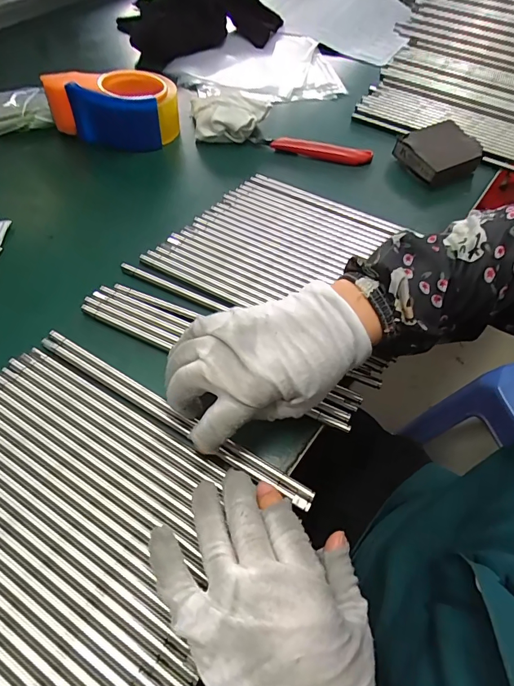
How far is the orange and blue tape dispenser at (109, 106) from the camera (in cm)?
48.7
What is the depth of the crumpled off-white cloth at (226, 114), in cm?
50.7
